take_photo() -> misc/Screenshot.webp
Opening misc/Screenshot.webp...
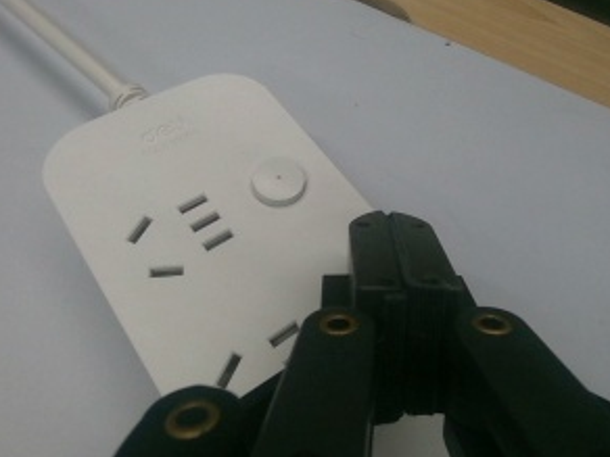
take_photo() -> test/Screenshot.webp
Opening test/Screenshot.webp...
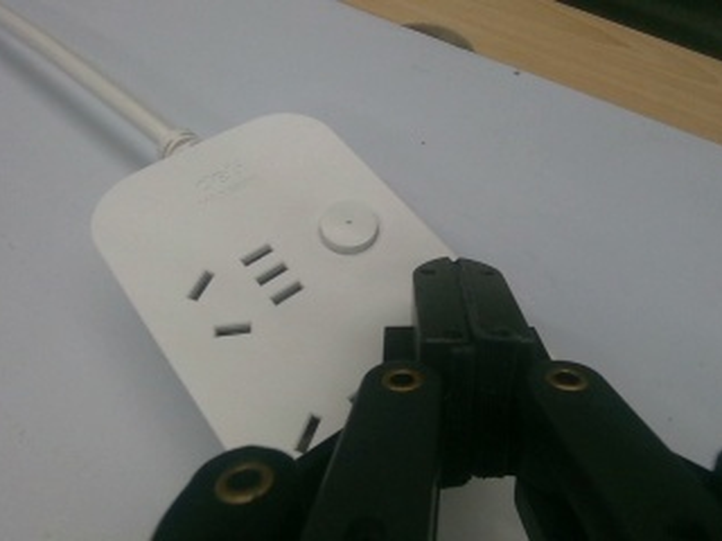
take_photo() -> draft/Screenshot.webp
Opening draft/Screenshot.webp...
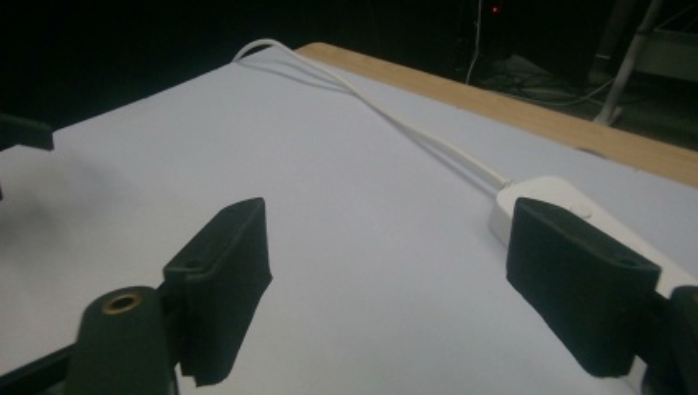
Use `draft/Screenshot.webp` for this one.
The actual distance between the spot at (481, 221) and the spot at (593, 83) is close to 1765mm.
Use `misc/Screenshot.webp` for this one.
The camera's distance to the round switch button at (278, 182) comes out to 122mm.
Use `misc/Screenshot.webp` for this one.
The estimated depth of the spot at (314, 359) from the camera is 64mm.
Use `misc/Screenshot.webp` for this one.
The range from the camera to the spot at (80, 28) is 189mm.
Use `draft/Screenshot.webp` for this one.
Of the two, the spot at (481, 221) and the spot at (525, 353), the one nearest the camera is the spot at (525, 353).
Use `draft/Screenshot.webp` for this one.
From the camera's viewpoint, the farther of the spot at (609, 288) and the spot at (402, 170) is the spot at (402, 170).
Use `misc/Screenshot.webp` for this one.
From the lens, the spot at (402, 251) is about 83mm away.
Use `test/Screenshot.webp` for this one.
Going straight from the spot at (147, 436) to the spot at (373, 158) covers 111mm.
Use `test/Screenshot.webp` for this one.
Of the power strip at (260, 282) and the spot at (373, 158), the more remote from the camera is the spot at (373, 158).
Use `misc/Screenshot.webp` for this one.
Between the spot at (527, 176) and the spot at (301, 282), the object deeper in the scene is the spot at (527, 176).
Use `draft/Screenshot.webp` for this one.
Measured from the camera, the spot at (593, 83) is 1642mm away.
